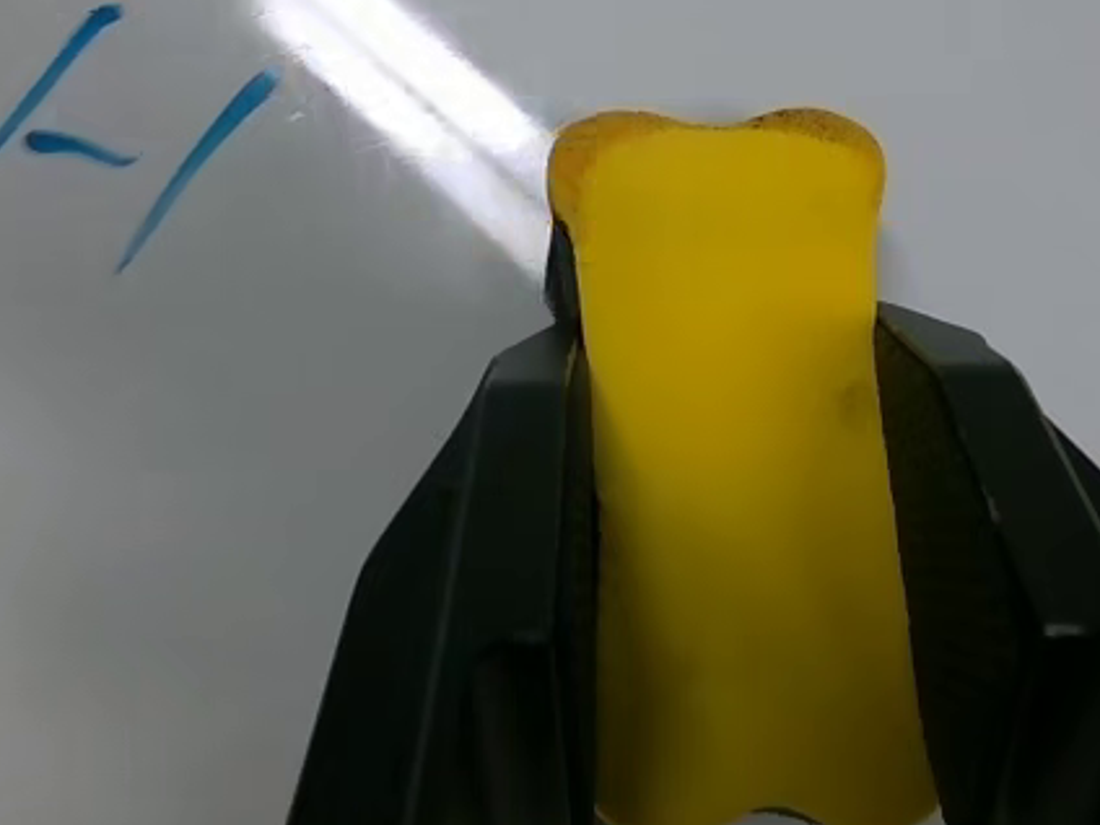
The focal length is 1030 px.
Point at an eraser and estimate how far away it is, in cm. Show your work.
Position in the image: (727, 468)
Edges: (717, 125), (767, 808)
Apparent span = √((767 − 717)² + (808 − 125)²) = 685 px
Actual span ≈ 6.0 cm
Depth = focal length × actual span ÷ apparent span = 1030 × 6.0 ÷ 685 = 9.0 cm
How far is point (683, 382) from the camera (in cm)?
9.1
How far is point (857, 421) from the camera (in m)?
0.092
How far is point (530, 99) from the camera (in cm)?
12.3
